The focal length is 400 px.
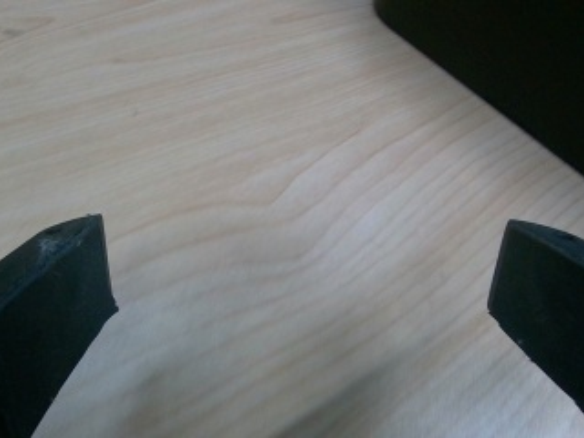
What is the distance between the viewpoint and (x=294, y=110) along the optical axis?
0.598 ft

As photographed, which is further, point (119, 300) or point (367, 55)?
point (367, 55)

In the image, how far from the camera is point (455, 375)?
0.123 metres

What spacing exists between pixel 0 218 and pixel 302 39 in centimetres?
16.8

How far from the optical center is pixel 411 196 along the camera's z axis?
161mm

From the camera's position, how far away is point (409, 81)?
0.205m

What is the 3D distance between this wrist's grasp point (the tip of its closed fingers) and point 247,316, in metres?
0.030

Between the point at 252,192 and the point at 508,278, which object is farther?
the point at 252,192

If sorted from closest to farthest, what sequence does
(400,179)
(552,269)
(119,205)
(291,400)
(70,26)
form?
1. (552,269)
2. (291,400)
3. (119,205)
4. (400,179)
5. (70,26)

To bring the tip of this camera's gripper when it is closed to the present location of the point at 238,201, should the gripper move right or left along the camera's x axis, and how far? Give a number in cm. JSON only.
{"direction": "left", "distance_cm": 2.2}

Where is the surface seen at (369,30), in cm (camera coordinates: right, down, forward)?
(4.4, -10.8, 22.9)

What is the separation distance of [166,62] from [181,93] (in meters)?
0.025

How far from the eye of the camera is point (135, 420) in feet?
0.342

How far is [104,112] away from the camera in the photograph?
168 mm

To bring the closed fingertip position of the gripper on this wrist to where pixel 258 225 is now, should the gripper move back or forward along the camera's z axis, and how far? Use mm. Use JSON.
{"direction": "forward", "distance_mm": 30}

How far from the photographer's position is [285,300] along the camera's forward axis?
130 mm

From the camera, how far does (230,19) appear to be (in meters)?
0.220

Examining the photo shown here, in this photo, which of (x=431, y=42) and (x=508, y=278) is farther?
(x=431, y=42)

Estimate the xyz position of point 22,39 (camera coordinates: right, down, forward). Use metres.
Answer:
(-0.137, -0.092, 0.191)

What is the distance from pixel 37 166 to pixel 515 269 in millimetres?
161

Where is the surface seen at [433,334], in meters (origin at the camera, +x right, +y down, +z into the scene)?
(0.045, 0.037, 0.130)

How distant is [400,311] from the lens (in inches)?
5.23

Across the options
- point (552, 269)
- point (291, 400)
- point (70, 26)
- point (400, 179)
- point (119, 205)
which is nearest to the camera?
point (552, 269)

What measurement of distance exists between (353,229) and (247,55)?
11.2 cm

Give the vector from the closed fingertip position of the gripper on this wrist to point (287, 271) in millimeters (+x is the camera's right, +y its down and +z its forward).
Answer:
(-3, 10, 22)

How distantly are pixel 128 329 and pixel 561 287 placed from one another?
11.0 centimetres
